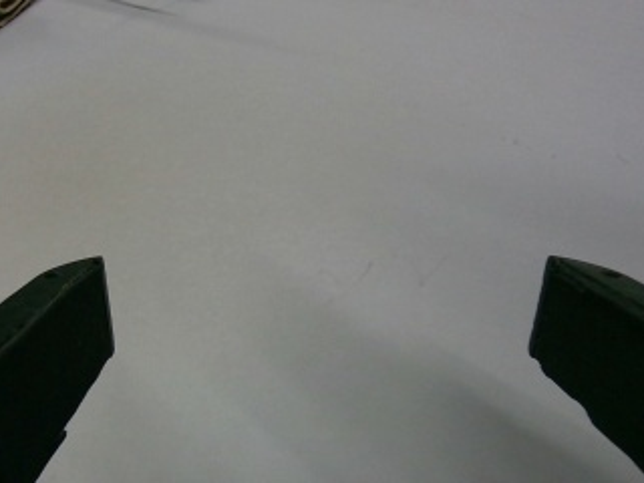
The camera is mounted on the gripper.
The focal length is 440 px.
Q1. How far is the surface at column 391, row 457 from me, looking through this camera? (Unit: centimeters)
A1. 11.9

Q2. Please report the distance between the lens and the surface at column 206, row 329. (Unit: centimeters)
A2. 15.1

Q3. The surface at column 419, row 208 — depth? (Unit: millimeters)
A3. 168

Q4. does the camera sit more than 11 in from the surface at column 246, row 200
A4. no

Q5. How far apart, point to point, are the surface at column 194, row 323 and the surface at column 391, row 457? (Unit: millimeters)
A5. 78

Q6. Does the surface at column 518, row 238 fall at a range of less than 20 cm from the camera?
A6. yes

